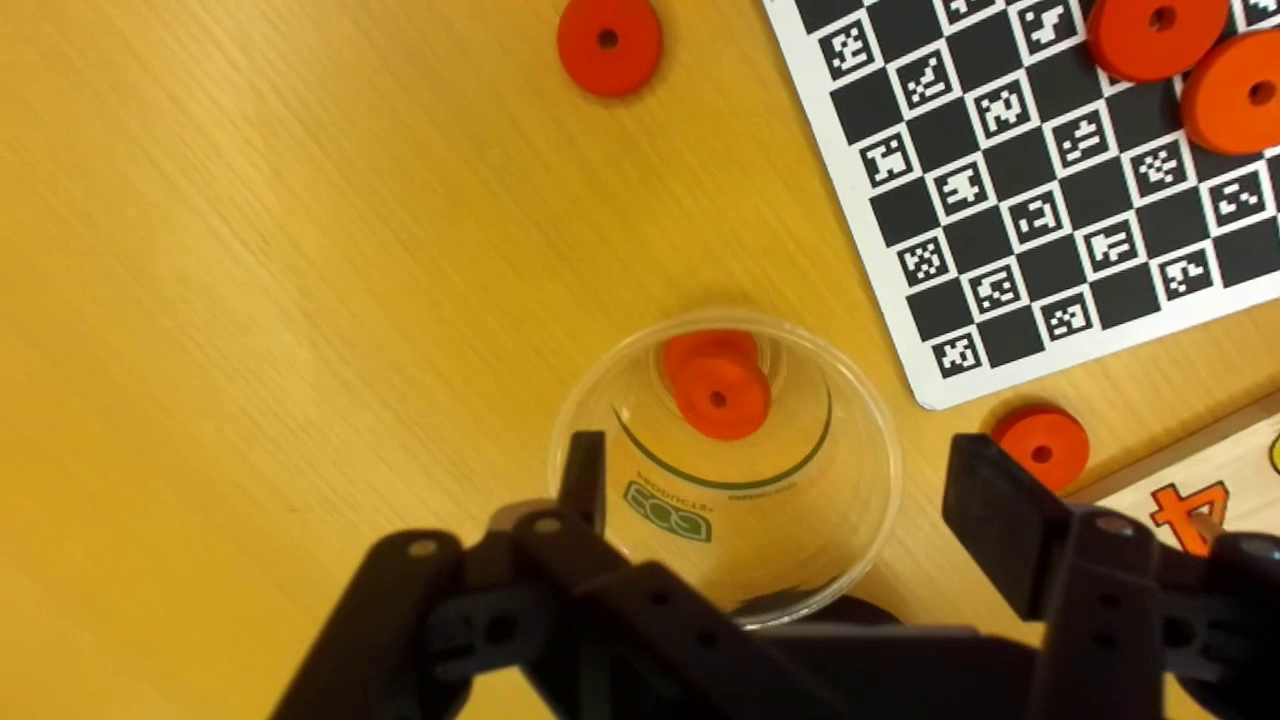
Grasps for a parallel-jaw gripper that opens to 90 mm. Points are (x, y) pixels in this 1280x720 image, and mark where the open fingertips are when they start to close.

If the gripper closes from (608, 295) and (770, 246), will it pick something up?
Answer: No

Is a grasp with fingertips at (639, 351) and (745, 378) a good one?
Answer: No

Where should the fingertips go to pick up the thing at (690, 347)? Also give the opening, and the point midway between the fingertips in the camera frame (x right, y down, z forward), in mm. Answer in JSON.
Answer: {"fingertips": [[597, 341], [787, 388]], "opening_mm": 79, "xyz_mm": [20, 0, 295]}

